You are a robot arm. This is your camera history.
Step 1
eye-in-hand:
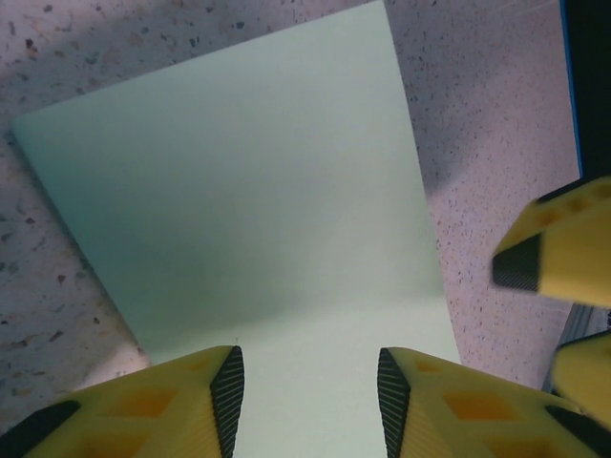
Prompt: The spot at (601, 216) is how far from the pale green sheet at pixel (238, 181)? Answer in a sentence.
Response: The distance of the pale green sheet at pixel (238, 181) from the spot at (601, 216) is about 13.4 cm.

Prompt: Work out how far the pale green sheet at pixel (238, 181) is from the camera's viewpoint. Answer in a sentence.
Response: The depth of the pale green sheet at pixel (238, 181) is 10.1 cm.

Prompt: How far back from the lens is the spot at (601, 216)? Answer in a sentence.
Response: The spot at (601, 216) has a depth from the camera of 13.7 cm.

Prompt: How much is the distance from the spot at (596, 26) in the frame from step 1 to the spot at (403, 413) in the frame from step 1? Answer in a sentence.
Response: distance from the spot at (596, 26) in the frame from step 1 to the spot at (403, 413) in the frame from step 1 is roughly 60.0 cm

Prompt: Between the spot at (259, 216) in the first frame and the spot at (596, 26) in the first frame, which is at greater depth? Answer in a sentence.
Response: When the spot at (259, 216) in the first frame and the spot at (596, 26) in the first frame are compared by camera distance, the farther is the spot at (596, 26) in the first frame.

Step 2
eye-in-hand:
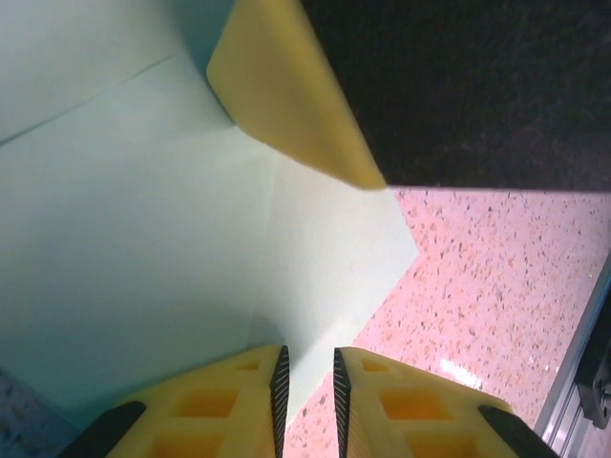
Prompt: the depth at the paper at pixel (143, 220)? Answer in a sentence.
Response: The paper at pixel (143, 220) lies at roughly 7.2 cm from the camera.

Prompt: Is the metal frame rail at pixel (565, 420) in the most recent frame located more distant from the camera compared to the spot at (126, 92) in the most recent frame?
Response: Yes.

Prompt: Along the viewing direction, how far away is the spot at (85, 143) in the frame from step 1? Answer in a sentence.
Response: The distance between the lens and the spot at (85, 143) in the frame from step 1 is 8.8 cm.

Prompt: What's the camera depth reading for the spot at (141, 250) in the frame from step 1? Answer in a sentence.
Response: The depth of the spot at (141, 250) in the frame from step 1 is 9.9 cm.

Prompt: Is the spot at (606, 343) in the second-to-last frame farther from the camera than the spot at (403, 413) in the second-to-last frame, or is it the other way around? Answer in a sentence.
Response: Out of the spot at (606, 343) in the second-to-last frame and the spot at (403, 413) in the second-to-last frame, the one further from the camera is the spot at (606, 343) in the second-to-last frame.

